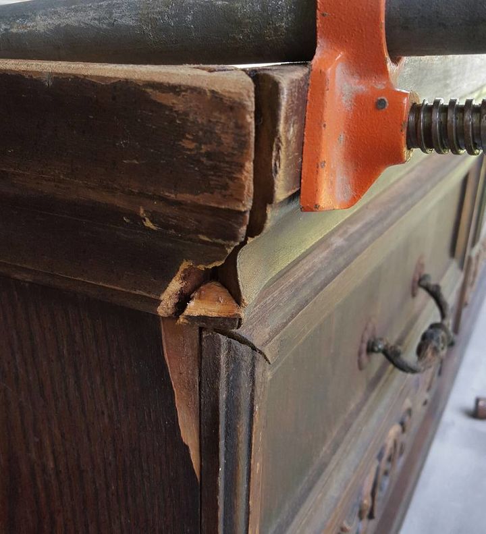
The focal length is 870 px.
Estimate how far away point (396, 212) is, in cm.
47.3
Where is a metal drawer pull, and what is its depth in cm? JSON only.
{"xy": [428, 339], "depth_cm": 60.5}
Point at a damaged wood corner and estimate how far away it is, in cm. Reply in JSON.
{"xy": [185, 381], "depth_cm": 32.8}
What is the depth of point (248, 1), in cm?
30.2
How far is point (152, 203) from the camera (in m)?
0.286
